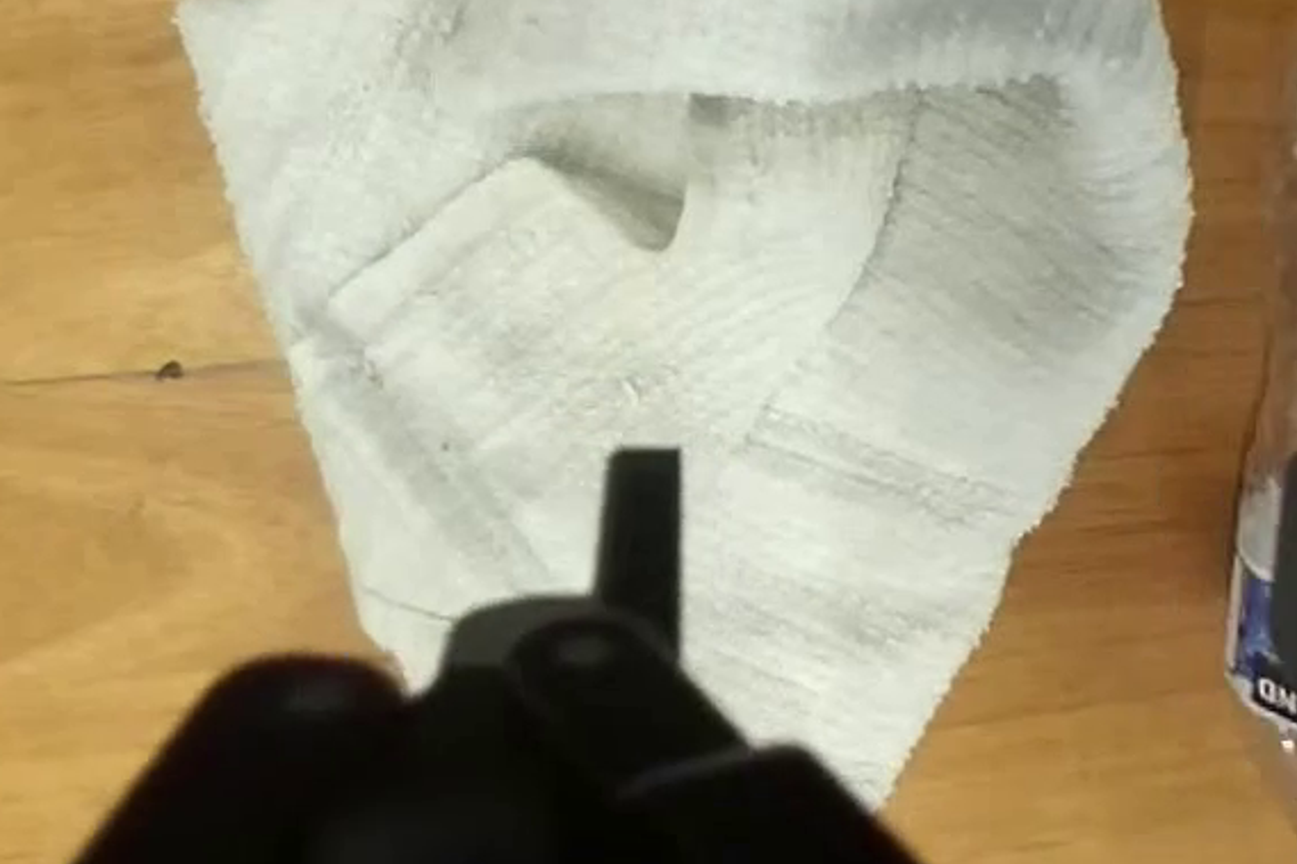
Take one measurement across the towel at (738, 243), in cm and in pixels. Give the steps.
Physical size ≈ 18.8 cm
Opposite edges: (293, 385), (1180, 102)
Apparent size = sqrt((1180 - 293)^2 + (385 - 102)^2) = 931 px
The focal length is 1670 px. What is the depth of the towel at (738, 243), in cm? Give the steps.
Distance from the camera = focal length * physical size / apparent size = 1670 * 18.8 / 931 = 33.7 cm
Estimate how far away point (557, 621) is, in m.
0.126
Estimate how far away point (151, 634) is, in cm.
40.1
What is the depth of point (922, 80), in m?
0.287
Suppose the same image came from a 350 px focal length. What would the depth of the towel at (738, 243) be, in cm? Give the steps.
Distance from the camera = focal length * physical size / apparent size = 350 * 18.8 / 931 = 7.1 cm
